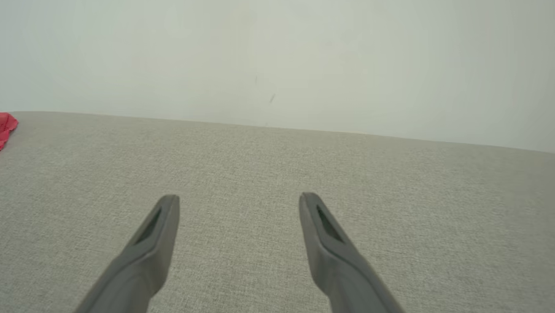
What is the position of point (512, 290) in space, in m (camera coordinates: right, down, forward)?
(0.163, 0.093, 0.208)

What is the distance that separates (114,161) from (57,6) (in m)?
0.482

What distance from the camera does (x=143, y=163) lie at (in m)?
0.330

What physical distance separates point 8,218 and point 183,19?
45.6cm

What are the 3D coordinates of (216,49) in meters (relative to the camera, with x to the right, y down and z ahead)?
(-0.117, -0.201, 0.590)

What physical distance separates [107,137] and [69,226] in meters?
0.187

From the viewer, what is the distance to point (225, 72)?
1.990 feet

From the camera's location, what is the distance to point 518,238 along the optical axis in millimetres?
253

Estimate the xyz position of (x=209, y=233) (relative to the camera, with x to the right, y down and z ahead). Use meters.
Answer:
(-0.057, 0.063, 0.240)

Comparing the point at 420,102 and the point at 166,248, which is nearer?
the point at 166,248

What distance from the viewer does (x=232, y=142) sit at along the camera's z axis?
0.398 metres

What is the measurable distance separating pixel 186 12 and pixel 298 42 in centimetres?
21.1

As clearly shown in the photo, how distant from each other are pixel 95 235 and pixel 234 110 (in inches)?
17.22

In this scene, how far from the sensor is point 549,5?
493 millimetres

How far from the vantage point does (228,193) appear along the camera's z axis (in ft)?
0.941

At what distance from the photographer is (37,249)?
21.8cm

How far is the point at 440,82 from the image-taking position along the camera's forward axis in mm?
559

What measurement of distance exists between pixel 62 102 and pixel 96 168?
1.657 ft

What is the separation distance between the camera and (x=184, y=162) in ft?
1.113

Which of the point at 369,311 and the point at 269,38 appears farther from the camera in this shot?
the point at 269,38

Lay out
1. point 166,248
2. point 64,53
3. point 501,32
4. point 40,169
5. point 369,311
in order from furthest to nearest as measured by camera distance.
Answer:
1. point 64,53
2. point 501,32
3. point 40,169
4. point 166,248
5. point 369,311

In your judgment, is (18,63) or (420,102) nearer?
(420,102)

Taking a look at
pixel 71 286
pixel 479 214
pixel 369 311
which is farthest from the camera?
pixel 479 214
